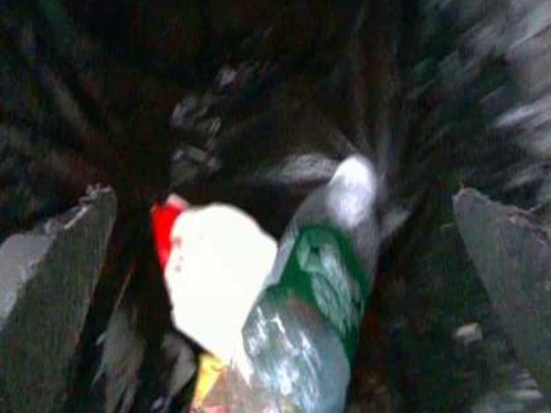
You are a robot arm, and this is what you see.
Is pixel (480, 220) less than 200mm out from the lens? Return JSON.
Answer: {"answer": true}
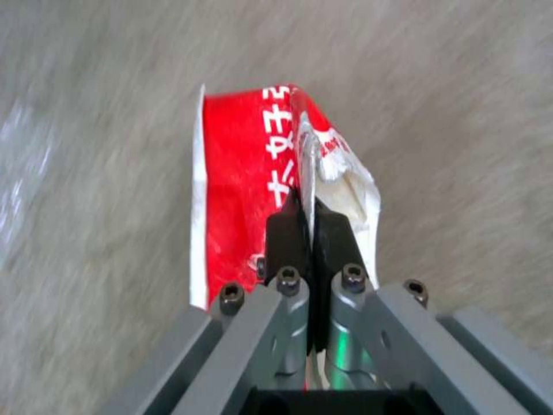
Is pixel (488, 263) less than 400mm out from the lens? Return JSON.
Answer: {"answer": true}
